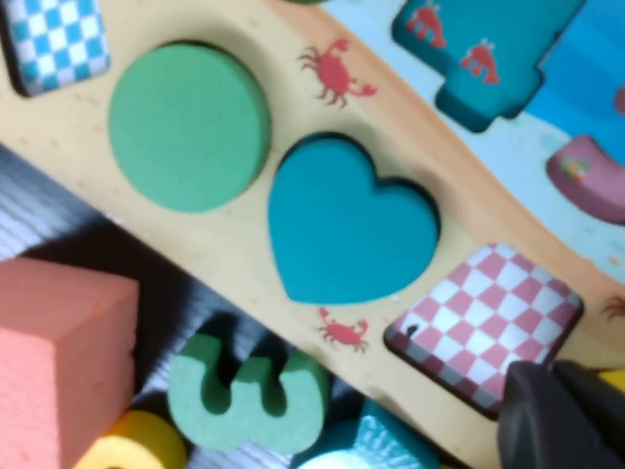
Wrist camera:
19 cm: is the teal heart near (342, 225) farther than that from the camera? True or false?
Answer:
false
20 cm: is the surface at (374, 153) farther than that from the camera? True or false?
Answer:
false
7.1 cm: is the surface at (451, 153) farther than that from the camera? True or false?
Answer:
true
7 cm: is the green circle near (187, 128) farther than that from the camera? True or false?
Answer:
true
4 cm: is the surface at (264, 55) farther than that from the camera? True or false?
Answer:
true
